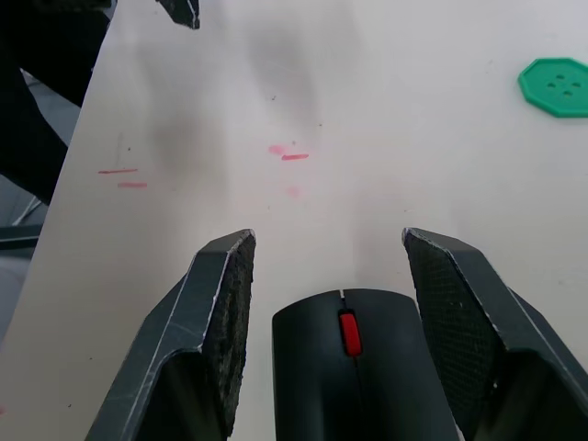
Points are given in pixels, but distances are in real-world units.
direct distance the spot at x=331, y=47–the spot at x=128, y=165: 15.0 centimetres
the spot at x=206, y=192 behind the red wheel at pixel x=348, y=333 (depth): 6.6 centimetres
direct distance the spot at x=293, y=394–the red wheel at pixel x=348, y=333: 2.8 centimetres
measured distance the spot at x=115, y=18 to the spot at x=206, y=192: 19.4 centimetres
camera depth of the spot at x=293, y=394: 12.1 centimetres
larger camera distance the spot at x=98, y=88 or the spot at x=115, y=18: the spot at x=115, y=18
